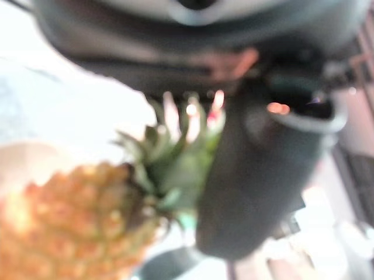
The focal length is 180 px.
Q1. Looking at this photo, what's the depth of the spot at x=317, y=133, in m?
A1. Approximately 0.050 metres.

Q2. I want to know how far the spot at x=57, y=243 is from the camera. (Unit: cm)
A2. Approximately 9.1 centimetres.

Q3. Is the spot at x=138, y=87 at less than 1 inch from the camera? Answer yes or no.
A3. No.

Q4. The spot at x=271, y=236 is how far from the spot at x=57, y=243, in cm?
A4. Approximately 10.6 centimetres.

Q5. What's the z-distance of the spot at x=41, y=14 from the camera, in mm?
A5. Approximately 38 millimetres.

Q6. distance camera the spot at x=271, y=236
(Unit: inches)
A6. Approximately 2.9 inches.

